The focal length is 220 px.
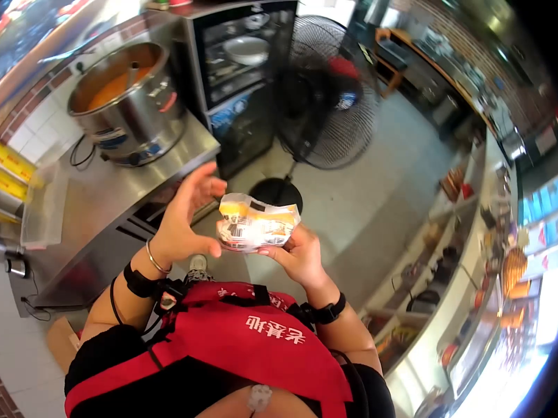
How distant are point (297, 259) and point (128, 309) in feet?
0.912

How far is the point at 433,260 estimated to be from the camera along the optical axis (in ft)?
3.723

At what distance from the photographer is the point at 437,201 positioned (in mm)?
1725

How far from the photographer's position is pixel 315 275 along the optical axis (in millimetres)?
338

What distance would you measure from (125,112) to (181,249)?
66.9 centimetres

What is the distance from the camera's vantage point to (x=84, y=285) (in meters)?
1.012

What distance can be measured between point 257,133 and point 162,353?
5.017 feet

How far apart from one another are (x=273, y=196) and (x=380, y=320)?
1.098 metres

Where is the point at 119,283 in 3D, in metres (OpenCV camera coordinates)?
(-0.239, 0.115, 0.246)

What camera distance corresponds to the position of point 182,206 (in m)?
0.264

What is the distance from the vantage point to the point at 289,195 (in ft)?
5.001

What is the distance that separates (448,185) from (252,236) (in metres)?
2.461

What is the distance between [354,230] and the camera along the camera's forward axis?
1.694m

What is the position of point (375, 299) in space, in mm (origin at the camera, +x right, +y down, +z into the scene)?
(734, 657, 1370)

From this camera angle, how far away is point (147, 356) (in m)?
0.151

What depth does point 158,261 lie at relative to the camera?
261 mm

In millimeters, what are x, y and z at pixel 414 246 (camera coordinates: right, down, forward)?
(1158, 308, 1542)
